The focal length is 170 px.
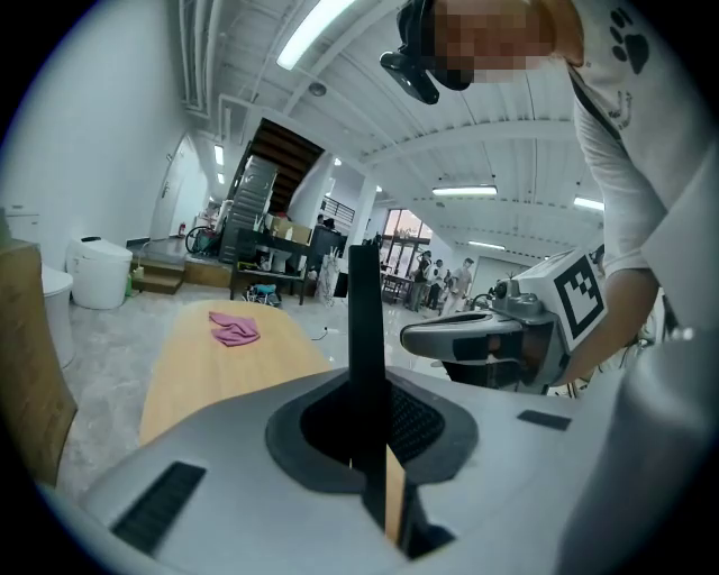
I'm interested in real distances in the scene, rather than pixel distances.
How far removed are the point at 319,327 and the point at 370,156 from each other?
3.00 m

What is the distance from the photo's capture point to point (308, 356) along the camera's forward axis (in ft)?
1.71

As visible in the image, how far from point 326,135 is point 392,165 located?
4.394 feet

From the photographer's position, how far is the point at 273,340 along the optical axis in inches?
21.38

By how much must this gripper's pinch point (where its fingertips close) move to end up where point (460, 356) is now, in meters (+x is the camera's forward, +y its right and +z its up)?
(0.014, 0.073, -0.007)

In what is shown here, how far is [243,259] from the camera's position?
2270mm

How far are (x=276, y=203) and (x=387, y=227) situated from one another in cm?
319.8

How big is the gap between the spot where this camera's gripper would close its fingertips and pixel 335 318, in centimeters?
220.3

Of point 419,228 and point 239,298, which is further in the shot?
point 419,228

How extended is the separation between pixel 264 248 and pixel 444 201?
13.164ft

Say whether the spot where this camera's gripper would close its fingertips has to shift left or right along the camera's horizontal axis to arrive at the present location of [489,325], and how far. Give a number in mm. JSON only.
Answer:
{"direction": "right", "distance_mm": 98}

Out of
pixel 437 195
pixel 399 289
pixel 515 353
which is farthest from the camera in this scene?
pixel 399 289

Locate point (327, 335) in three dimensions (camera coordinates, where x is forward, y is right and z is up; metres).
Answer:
(1.685, -0.364, -0.527)

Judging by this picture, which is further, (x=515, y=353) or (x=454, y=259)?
(x=454, y=259)

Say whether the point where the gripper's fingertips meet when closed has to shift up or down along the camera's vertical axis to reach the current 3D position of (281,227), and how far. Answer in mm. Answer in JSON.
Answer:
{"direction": "up", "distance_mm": 888}

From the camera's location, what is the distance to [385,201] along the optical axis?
15.746ft

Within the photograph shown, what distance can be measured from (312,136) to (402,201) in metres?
2.50

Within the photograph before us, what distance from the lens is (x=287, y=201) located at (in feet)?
12.02

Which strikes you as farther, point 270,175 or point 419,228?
point 419,228

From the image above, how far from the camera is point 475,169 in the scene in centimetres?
213.5

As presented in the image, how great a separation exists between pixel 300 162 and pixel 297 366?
12.176 feet

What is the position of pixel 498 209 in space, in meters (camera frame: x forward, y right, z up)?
(2.942, 2.944, 1.630)

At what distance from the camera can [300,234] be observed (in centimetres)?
250.2

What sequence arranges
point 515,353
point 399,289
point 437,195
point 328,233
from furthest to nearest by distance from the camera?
point 399,289 > point 437,195 > point 328,233 > point 515,353

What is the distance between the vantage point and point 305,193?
318.3cm

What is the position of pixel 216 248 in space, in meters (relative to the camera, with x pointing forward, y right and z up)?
(2.324, -2.486, 0.602)

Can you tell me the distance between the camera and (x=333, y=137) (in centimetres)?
236.2
